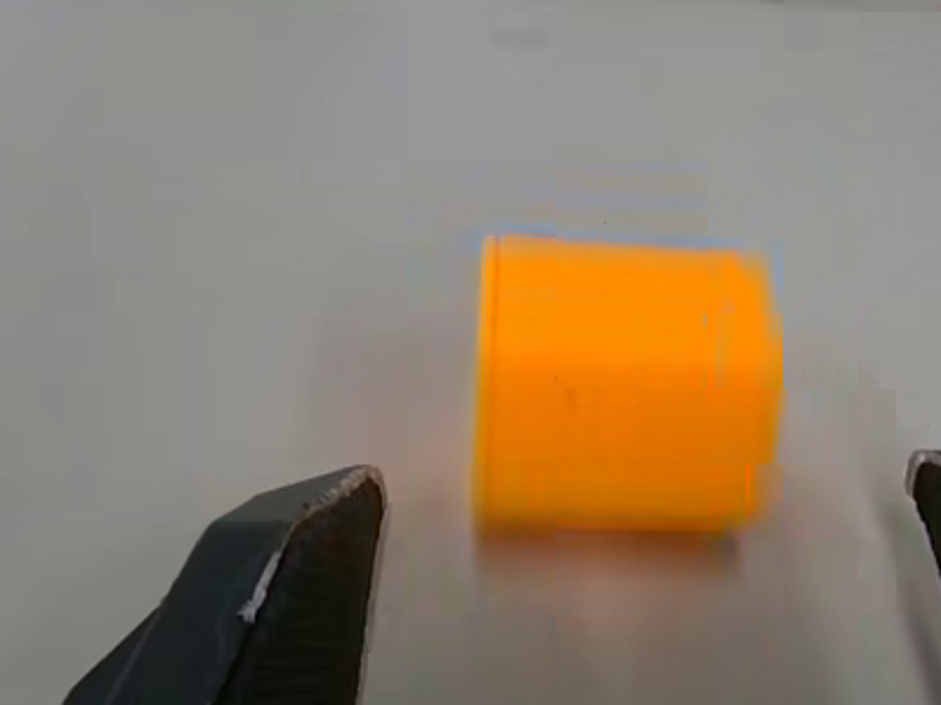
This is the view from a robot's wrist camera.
**Question:** how wide would u say the yellow block is
[A] 15 mm
[B] 32 mm
**Answer:** B

